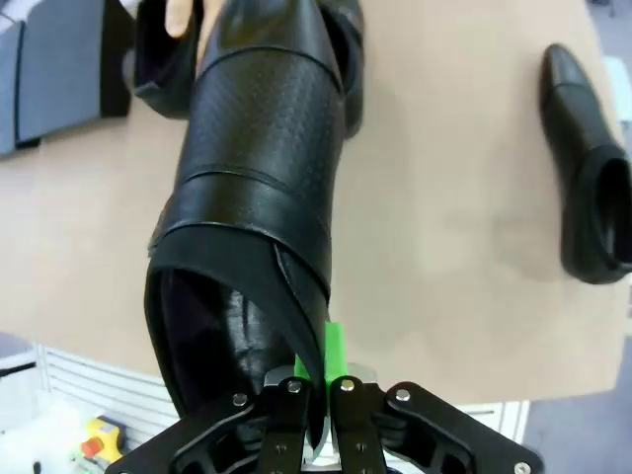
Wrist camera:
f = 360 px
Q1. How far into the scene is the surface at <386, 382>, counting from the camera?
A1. 14.7in.

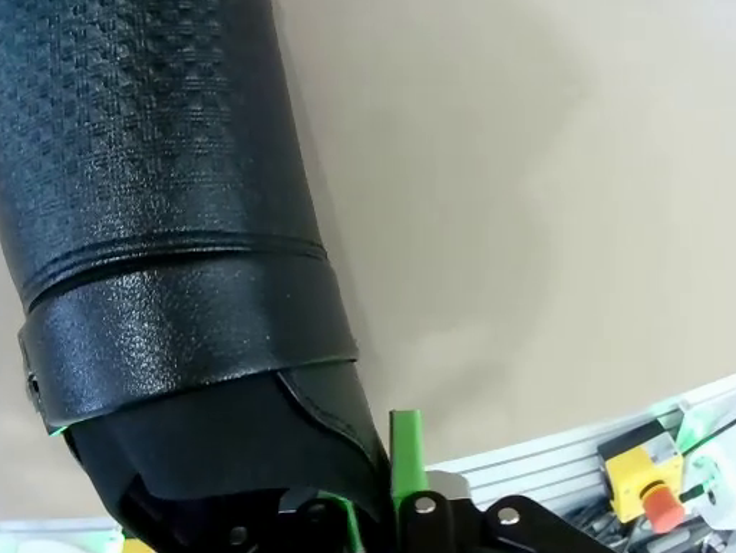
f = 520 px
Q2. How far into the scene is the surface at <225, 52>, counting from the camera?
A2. 3.8in.

